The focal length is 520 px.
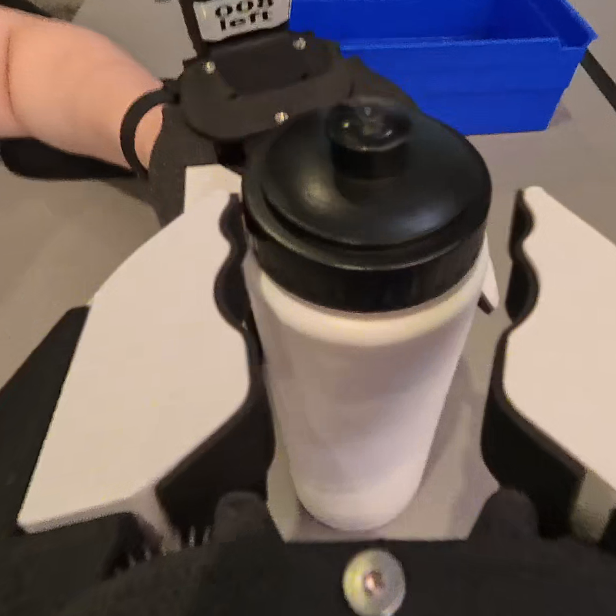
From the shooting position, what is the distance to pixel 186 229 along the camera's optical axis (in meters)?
0.113

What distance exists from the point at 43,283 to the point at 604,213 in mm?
422

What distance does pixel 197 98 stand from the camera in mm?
210

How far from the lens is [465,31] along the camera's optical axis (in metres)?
0.546

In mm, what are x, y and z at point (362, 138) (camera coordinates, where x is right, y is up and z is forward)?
(13, 40, 115)

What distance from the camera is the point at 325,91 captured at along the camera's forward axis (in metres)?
0.207

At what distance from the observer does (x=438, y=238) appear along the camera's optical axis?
0.118 meters

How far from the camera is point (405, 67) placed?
1.254 feet

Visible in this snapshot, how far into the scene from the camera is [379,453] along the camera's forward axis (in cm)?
19.3

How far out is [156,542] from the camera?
7.3 centimetres

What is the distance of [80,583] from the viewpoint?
0.064 m

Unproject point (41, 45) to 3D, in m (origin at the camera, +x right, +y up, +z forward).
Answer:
(-0.191, 0.196, 0.386)

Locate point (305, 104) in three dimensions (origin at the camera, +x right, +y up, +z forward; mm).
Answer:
(0, 85, 205)
